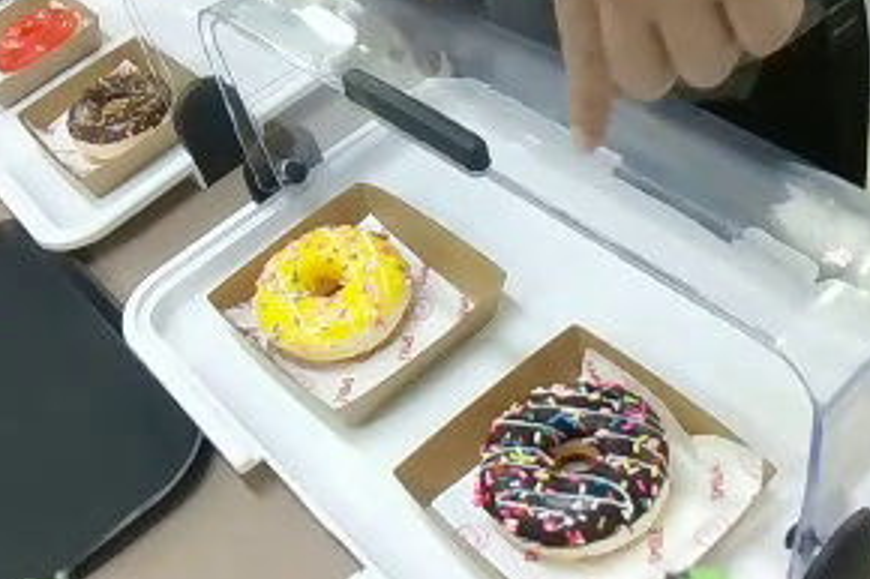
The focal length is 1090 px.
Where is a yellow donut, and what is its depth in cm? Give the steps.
Pixel: (334, 289)
Edges: (256, 294), (409, 294)
Span in pixels = 409 - 256 = 153 px
Physical span ≈ 8.6 cm
Distance = focal length · physical span / span in pixels = 1090 · 8.6 / 153 = 61.3 cm
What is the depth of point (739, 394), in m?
0.492
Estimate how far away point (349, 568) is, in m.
0.529
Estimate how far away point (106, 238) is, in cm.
76.7
